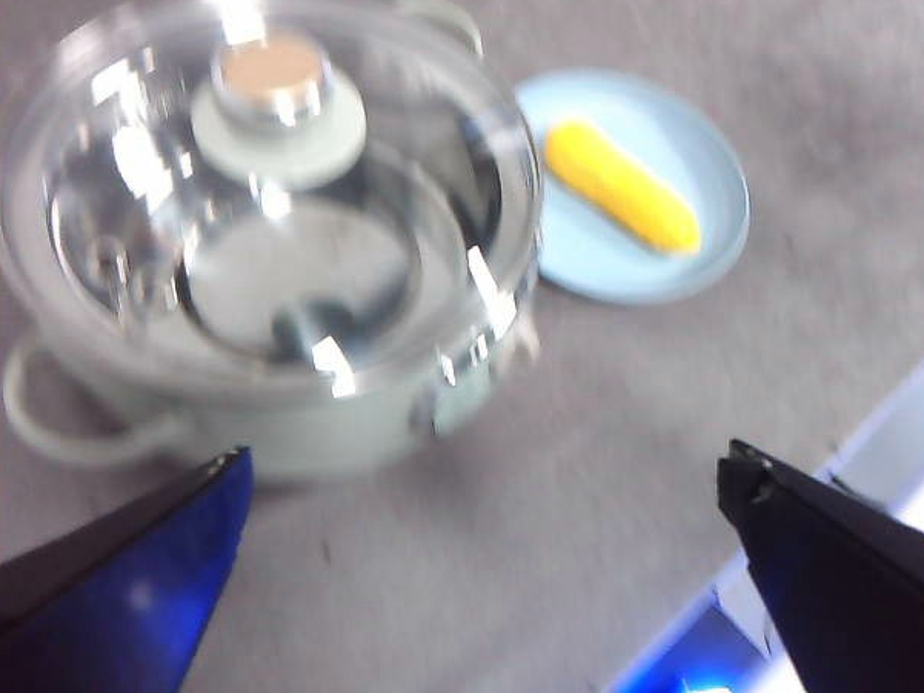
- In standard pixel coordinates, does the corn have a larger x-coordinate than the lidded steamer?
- yes
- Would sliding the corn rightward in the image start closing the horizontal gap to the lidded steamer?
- no
